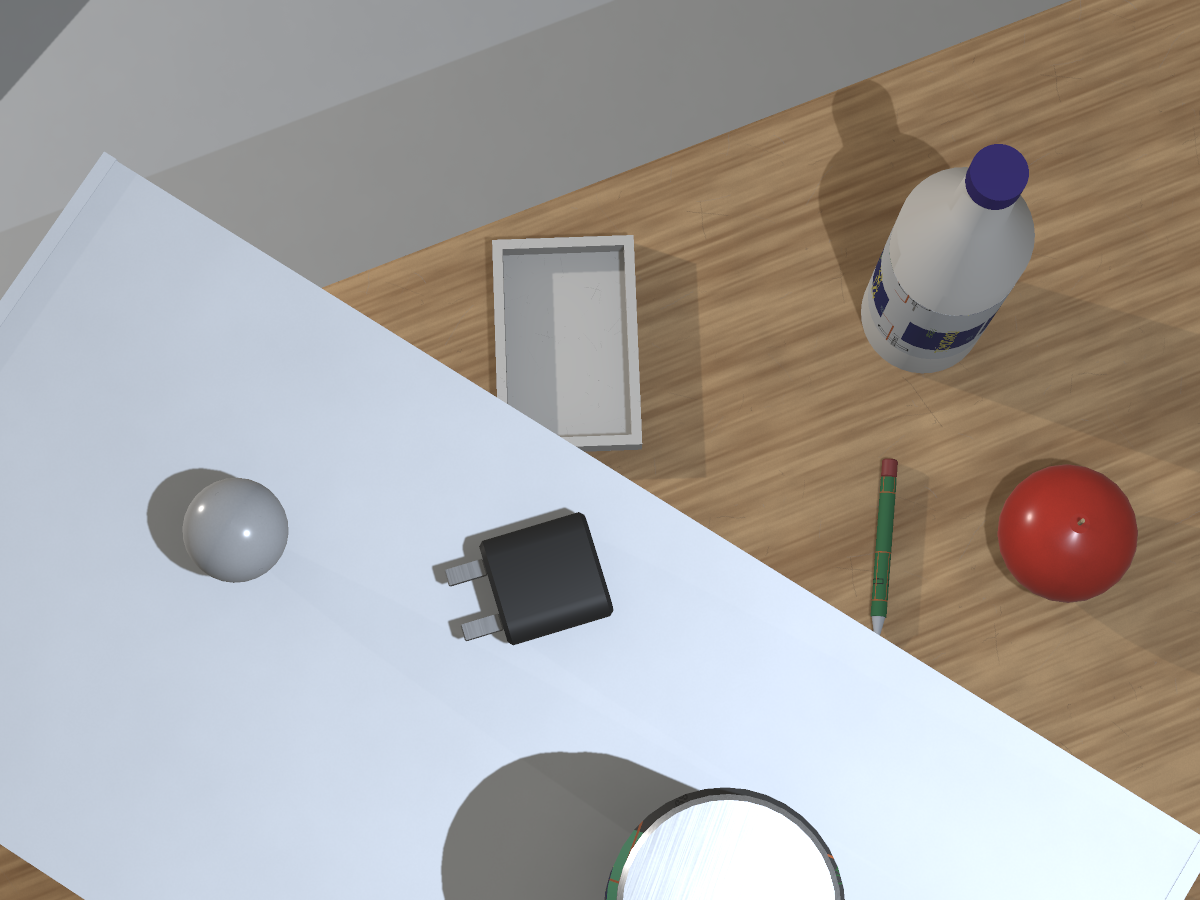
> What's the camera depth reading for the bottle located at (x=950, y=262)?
About 4.5 ft
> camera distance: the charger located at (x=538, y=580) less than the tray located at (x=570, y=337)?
Yes
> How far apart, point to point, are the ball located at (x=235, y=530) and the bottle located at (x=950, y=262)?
About 1.8 ft
